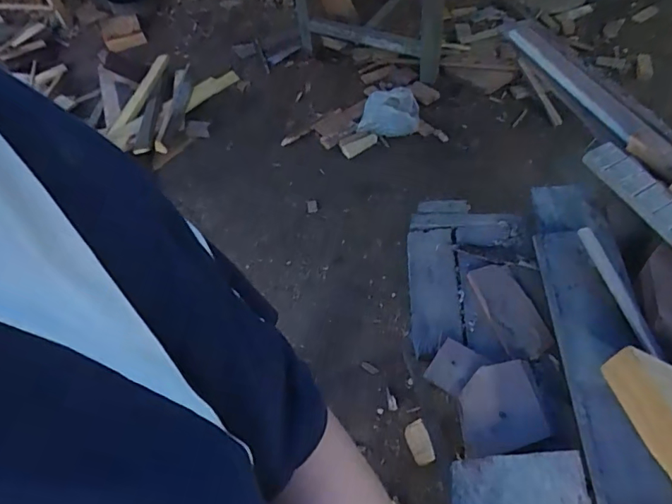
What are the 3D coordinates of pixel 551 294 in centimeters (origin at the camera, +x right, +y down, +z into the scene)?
(23.1, 4.5, 52.6)

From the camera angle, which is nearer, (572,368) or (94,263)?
(94,263)

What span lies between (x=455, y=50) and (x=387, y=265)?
50.66 inches

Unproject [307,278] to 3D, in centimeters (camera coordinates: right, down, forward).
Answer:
(-7.8, 7.5, 144.0)

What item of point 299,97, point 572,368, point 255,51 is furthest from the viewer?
point 255,51

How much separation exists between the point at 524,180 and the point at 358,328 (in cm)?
61.8

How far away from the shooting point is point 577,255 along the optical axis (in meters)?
0.55

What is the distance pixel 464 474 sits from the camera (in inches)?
17.26

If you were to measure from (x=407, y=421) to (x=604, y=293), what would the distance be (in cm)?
71.7

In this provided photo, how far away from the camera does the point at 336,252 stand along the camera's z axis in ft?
4.77

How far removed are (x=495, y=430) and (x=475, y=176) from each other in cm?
109.9

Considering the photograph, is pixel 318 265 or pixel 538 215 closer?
pixel 538 215

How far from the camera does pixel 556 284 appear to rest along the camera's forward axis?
1.748ft

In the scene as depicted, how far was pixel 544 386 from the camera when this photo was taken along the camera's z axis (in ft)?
1.71

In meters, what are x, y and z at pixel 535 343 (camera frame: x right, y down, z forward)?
(0.226, 0.104, 0.557)

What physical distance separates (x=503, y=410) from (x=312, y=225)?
1100 mm

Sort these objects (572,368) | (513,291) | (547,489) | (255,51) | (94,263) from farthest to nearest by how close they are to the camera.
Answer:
(255,51) → (513,291) → (572,368) → (547,489) → (94,263)

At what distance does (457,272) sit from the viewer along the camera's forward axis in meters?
0.65

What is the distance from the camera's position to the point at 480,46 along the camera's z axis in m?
2.03

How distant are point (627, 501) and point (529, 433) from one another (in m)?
0.10

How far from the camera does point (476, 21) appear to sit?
7.469 feet

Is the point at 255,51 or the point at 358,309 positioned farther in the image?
the point at 255,51

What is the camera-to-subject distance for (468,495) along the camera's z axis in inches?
16.86
